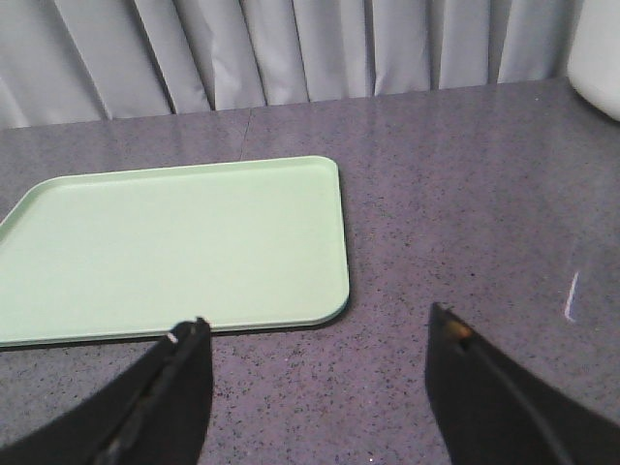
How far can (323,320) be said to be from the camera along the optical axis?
0.380 m

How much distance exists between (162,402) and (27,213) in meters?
0.561

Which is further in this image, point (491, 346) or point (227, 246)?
point (227, 246)

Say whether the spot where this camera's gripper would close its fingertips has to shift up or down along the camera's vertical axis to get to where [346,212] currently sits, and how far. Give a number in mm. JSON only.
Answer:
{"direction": "up", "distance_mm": 41}

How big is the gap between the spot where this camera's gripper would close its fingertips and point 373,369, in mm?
250

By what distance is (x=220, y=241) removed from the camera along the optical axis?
1.581 feet

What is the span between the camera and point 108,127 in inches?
29.72

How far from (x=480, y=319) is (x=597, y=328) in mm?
82

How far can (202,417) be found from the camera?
0.352ft

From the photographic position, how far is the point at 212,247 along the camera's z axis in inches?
18.73

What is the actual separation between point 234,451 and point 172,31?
0.590m

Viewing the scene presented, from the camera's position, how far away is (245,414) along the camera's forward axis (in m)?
0.332

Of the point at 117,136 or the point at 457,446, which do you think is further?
the point at 117,136

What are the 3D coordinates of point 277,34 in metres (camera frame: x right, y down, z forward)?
(-0.043, -0.271, 0.696)

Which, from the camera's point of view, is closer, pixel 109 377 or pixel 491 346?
pixel 491 346

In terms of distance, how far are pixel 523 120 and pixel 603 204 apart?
0.197 meters

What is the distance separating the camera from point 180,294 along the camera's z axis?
0.427 m

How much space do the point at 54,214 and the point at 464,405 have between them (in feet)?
1.844

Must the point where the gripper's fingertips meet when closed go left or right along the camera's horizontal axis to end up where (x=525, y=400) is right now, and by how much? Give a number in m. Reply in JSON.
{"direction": "right", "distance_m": 0.031}

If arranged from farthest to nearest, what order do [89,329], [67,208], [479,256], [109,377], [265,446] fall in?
[67,208]
[479,256]
[89,329]
[109,377]
[265,446]

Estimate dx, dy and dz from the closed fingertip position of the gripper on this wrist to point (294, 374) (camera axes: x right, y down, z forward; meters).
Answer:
(-0.012, 0.081, 0.238)

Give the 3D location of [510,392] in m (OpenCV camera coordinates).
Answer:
(0.033, 0.028, 0.077)

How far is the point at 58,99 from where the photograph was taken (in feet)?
2.501

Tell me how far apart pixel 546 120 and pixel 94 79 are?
25.73 inches

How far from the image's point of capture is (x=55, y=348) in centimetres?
39.8

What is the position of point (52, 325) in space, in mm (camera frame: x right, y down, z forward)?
(-216, 89, 409)

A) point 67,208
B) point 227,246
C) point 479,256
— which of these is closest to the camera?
point 479,256
